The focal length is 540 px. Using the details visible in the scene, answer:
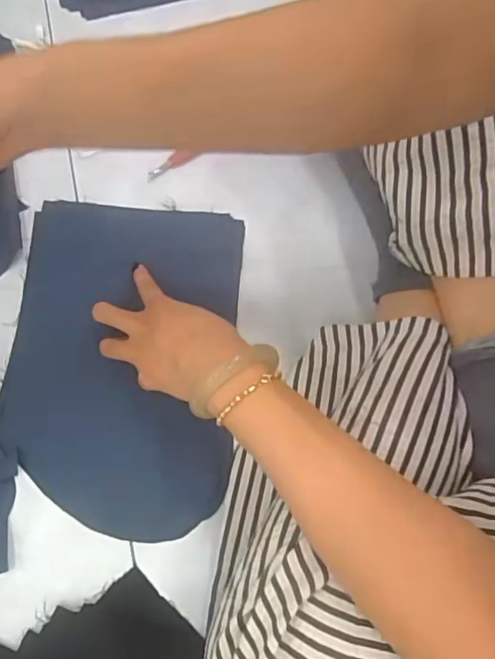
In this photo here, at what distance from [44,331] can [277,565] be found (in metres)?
0.277

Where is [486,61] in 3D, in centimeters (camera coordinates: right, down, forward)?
(10.9, -12.9, 30.0)

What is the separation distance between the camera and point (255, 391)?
0.341 meters

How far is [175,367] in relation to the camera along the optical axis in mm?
376

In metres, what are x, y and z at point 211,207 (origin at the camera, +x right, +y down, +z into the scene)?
(-0.043, -0.117, 0.537)

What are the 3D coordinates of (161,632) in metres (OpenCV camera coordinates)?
(-0.068, 0.232, 0.392)

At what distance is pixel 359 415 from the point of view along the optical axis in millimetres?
404

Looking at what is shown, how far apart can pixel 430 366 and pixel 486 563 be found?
0.167 m

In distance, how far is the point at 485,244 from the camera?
0.446 m

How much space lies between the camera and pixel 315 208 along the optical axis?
1.831ft

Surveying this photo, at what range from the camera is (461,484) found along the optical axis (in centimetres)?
39.9

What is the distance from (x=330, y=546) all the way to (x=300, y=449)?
0.055 m

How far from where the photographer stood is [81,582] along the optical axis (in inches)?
15.75

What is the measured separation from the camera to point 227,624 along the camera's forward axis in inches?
13.47

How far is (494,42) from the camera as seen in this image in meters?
0.294

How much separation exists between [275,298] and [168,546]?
251 millimetres
